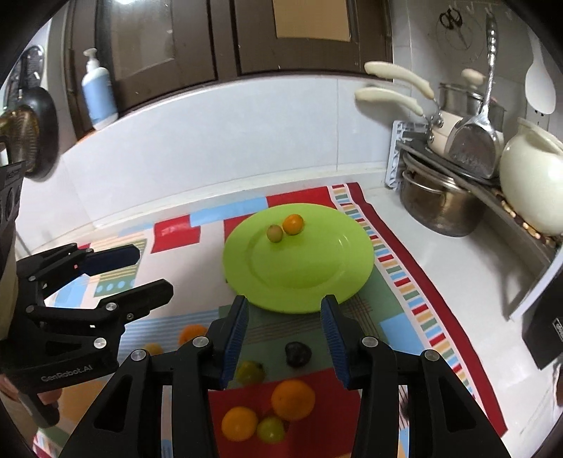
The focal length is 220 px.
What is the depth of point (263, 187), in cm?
40.6
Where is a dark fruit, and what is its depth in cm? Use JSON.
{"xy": [298, 353], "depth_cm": 19.1}
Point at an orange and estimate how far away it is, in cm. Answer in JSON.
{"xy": [292, 396], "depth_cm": 14.9}
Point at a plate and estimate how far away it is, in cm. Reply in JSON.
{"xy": [288, 276], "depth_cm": 28.9}
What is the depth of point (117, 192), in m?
0.344
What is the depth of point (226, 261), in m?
0.296
